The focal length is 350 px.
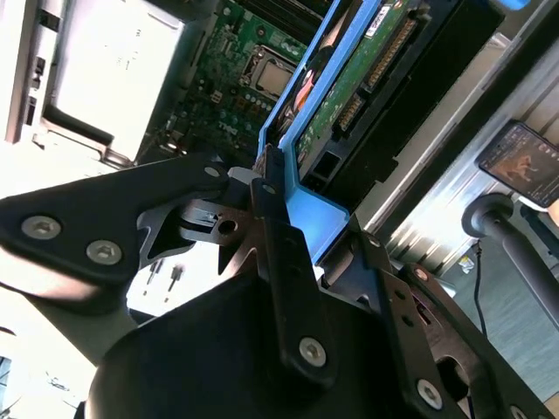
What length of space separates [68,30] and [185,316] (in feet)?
0.945

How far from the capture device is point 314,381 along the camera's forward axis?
2.37 inches

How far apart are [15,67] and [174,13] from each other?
0.128 m

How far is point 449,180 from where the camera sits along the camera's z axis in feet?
1.704

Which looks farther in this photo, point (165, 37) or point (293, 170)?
point (165, 37)

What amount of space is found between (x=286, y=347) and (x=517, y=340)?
8.579ft

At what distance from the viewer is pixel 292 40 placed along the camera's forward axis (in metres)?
0.399

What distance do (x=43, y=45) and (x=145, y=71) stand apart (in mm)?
74

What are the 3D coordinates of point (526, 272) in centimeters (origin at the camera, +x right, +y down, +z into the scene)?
(34.9, 9.2, 48.1)

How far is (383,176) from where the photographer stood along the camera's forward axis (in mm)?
125

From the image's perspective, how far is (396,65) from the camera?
107 mm

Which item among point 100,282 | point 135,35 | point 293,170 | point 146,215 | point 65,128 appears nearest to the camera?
point 100,282

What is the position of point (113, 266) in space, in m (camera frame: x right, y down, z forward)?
(-0.031, 0.011, 0.066)

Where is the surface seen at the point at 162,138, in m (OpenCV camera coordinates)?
(-0.138, -0.083, 0.412)

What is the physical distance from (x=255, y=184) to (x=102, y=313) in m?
0.062

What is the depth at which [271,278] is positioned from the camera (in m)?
0.077

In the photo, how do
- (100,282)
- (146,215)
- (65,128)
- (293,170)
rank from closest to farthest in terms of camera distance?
1. (100,282)
2. (146,215)
3. (293,170)
4. (65,128)

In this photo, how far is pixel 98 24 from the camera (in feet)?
0.856

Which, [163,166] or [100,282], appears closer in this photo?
[100,282]

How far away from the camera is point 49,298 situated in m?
0.063

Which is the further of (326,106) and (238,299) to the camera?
(326,106)

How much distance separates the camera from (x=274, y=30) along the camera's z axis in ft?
1.290

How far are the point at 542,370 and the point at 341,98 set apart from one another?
2.943 meters
